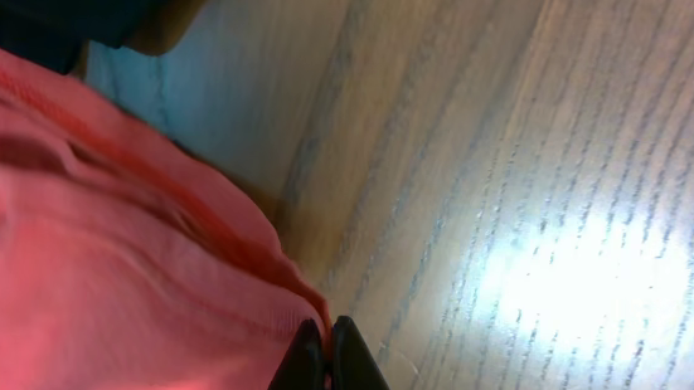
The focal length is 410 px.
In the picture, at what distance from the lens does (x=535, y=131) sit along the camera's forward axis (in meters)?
0.131

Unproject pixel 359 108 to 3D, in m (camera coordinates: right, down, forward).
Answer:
(0.004, -0.028, 0.134)

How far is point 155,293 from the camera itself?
14.4 centimetres

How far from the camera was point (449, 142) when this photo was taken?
134 millimetres

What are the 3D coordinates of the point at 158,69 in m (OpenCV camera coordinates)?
(-0.065, -0.043, 0.137)

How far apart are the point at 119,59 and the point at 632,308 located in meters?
0.193

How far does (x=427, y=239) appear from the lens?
0.140m

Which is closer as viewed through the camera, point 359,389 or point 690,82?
point 359,389

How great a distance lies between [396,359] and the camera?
14.8 cm

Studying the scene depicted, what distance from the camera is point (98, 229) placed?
0.143 metres

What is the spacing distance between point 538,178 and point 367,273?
6.4 centimetres

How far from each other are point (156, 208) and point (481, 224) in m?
0.113

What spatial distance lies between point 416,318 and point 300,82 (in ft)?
0.297

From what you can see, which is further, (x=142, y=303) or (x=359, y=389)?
(x=142, y=303)

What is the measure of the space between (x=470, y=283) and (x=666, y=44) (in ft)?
0.301

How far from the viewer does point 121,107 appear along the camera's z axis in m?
0.140

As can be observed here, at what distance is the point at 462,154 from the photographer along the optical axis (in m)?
0.134

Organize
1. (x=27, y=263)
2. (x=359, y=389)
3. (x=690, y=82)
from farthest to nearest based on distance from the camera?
(x=27, y=263) > (x=690, y=82) > (x=359, y=389)

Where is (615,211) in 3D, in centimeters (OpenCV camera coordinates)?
(8.5, 0.5, 13.3)

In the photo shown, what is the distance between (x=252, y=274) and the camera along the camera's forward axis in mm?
143

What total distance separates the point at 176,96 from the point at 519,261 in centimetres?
12.9

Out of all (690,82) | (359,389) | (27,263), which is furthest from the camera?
(27,263)

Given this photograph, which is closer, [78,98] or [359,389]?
[359,389]
